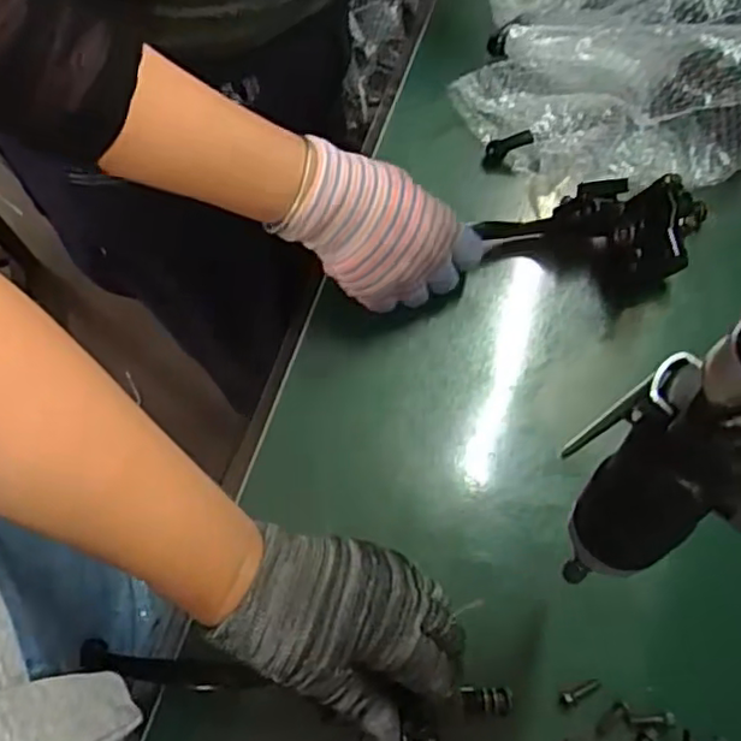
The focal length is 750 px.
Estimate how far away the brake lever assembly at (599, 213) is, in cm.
53.7
